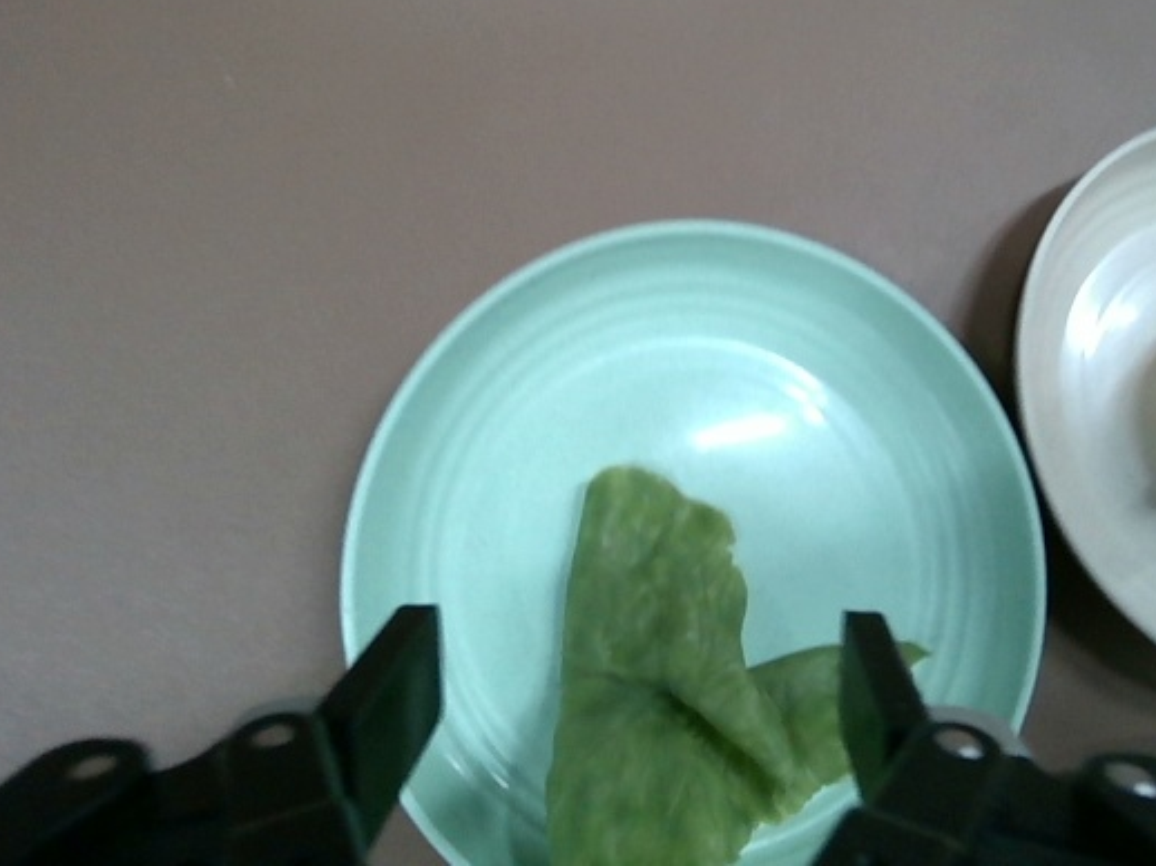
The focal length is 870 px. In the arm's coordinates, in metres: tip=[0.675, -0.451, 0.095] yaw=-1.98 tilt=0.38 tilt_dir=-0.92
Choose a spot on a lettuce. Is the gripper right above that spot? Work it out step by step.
Lettuce: at (643, 657)
Going straight down, the gripper lands at: (604, 632)
Error right in the image ≈ 0.010 m
Error up in the image ≈ -0.006 m
Image right, in the arm's axes = (cos(yaw), sin(yaw)) = (cos(-1.98), sin(-1.98)) = (-0.398, -0.917)
Image up, in the arm's axes = (-sin(yaw), cos(yaw)) = (0.917, -0.398)
Move = error right × image right + error up × image up = 0.010 × (-0.398, -0.917) + (-0.006) × (0.917, -0.398) = (-0.009, -0.007) m
Goal = tip + move = (0.675, -0.451) + (-0.009, -0.007) = (0.666, -0.458) m
Length of the move = √((-0.009)² + (-0.007)²) = 0.011 m
Lined up (within 0.02 m)? 0.011 < 0.02, so yes
